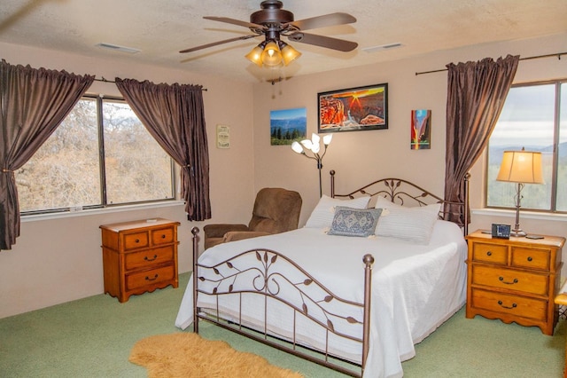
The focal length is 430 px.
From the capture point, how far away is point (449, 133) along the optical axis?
14.0 ft

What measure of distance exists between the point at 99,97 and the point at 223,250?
7.56 ft

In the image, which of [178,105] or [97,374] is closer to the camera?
[97,374]

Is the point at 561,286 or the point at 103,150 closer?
the point at 561,286

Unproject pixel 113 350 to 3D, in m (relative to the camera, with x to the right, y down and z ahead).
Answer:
(-1.27, 1.20, 3.21)

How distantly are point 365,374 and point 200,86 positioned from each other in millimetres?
3939

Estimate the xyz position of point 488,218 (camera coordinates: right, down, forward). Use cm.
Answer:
(199, 29, 416)

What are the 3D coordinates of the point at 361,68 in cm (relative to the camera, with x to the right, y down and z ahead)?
(90, -139, 497)

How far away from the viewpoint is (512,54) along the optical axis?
3951 mm

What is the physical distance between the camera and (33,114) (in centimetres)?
392

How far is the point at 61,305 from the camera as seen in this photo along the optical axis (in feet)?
13.8

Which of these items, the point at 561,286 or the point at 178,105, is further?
the point at 178,105

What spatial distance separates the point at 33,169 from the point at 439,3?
12.6 feet

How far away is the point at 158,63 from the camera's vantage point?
4762mm

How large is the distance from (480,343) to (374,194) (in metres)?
2.08

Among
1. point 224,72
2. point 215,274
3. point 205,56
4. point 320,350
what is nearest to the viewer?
point 320,350

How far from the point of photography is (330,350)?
2691 millimetres

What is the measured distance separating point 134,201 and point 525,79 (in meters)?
4.20

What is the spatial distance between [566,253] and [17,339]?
4.67m

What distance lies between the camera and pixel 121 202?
4781 mm

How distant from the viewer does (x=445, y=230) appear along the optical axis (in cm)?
392

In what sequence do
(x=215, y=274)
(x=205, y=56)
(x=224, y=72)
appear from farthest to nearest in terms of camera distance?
(x=224, y=72) > (x=205, y=56) > (x=215, y=274)

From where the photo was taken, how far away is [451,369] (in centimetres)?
285
